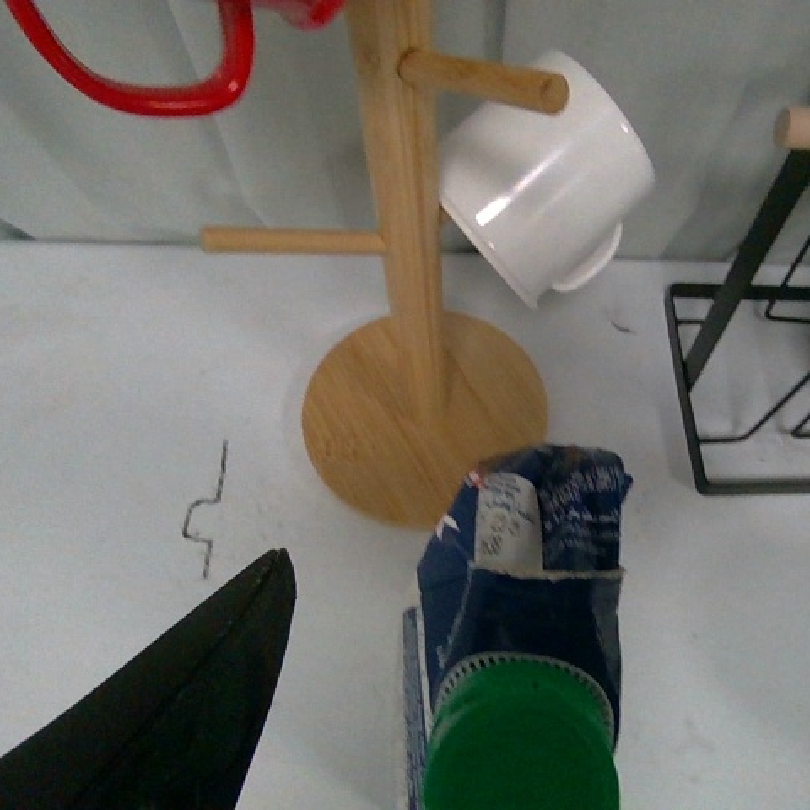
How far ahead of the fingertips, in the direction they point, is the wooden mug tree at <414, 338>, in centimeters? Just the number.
17.4

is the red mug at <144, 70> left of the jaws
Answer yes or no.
yes

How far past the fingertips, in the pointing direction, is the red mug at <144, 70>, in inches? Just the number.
9.3

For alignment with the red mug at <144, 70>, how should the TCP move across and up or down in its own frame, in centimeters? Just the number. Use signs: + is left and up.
(15.6, 5.5)

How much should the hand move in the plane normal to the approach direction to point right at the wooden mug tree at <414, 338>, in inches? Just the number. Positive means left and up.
(1.6, -1.6)

